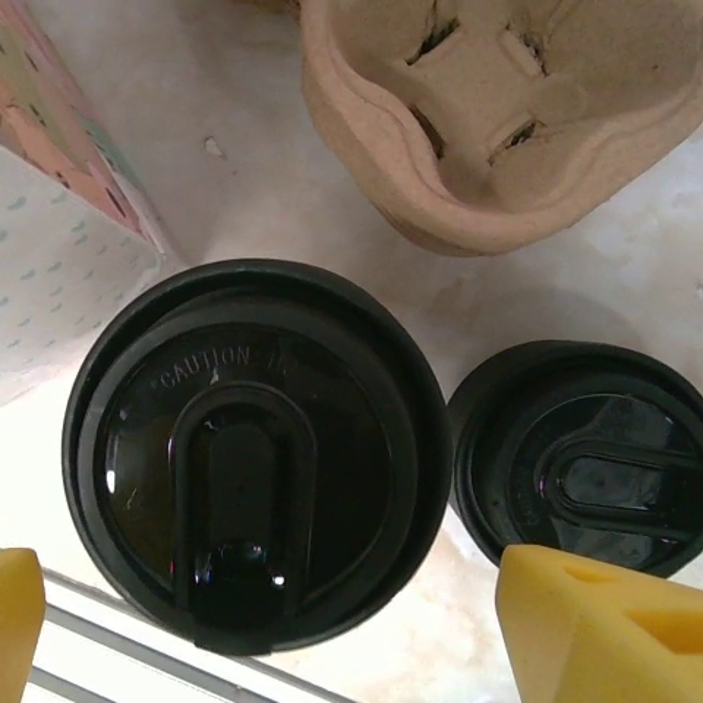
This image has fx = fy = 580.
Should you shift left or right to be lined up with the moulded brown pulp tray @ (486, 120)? right
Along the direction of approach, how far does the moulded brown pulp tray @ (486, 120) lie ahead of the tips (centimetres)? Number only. 13.2
